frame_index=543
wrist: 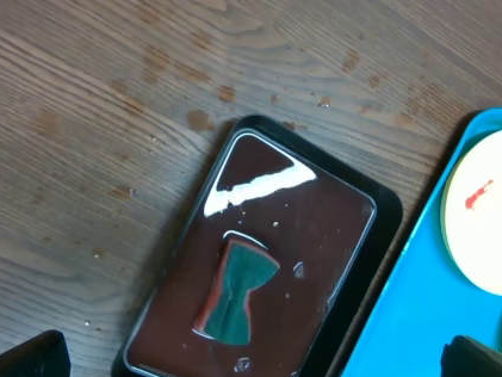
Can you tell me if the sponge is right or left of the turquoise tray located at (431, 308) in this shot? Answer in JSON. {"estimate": "left"}
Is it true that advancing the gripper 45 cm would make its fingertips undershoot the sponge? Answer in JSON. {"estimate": false}
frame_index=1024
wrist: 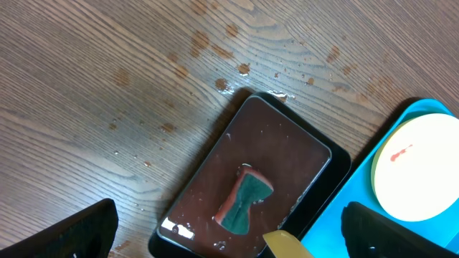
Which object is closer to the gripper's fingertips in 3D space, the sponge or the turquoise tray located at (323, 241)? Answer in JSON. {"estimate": "sponge"}
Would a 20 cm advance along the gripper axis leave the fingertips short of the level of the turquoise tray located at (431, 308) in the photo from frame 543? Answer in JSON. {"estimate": true}
